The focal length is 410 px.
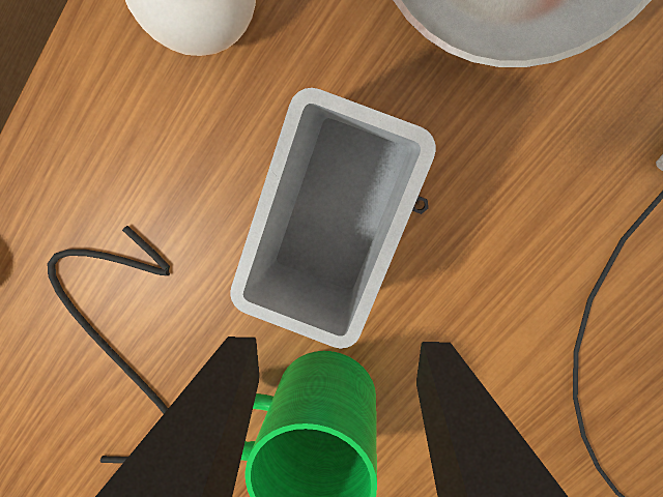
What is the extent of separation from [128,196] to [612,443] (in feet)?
1.202

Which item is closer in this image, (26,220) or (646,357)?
(646,357)

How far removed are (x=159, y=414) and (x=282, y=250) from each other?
0.163 meters

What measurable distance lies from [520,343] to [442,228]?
9.3 centimetres

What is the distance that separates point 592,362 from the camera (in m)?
0.271

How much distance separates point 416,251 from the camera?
26.6 cm

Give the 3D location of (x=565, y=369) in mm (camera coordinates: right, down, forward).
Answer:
(154, 80, 273)

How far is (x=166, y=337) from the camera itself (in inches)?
11.70

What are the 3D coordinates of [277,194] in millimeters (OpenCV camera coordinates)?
(-25, -25, 194)

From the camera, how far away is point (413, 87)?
24.5 centimetres

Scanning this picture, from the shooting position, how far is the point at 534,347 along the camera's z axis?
27.2cm

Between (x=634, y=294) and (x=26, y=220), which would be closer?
(x=634, y=294)

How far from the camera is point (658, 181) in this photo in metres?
0.243

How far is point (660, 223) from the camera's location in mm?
248

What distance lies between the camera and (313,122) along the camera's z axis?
0.718ft

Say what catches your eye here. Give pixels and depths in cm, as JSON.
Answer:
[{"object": "bin", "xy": [329, 216], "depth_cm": 26.4}, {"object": "mug", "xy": [315, 455], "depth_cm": 28.1}, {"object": "nut", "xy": [425, 206], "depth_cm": 25.4}]

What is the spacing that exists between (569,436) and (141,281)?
31.3cm
